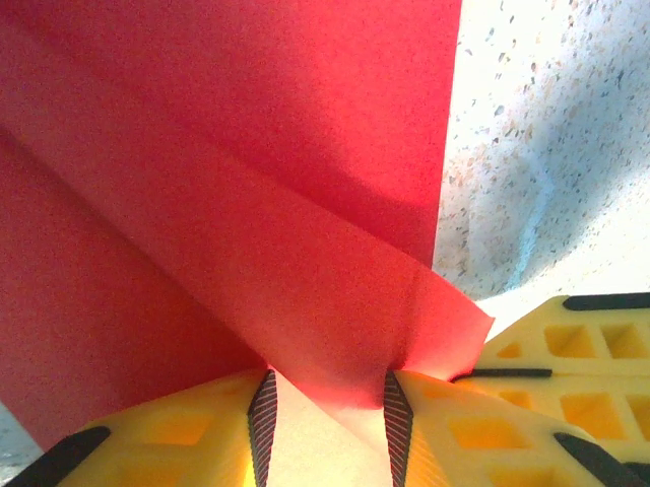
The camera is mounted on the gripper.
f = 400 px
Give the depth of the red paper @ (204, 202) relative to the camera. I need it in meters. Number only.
0.061

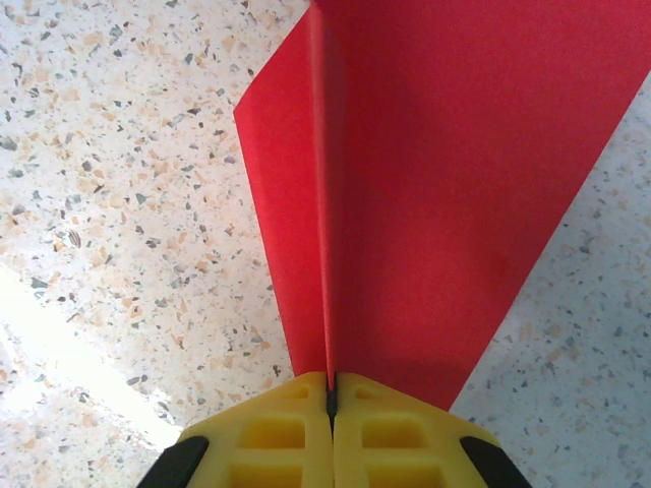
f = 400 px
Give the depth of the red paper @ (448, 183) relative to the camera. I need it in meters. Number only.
0.111

